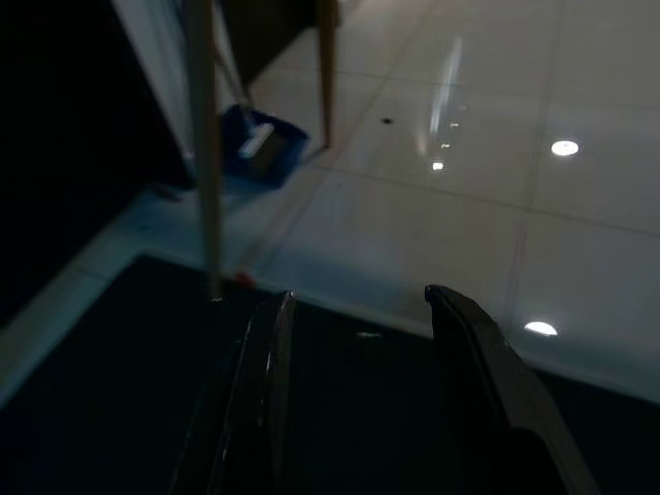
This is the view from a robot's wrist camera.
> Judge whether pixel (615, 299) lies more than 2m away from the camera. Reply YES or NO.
NO.
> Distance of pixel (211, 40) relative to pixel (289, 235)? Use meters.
0.598m.
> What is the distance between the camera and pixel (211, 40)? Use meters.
0.592m.
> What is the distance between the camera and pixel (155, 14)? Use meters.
1.008m.
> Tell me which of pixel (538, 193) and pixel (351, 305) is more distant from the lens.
Pixel (538, 193).
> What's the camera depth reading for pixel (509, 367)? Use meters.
0.076m.
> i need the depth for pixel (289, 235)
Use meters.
1.125m.
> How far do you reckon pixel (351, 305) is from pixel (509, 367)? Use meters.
0.894m.
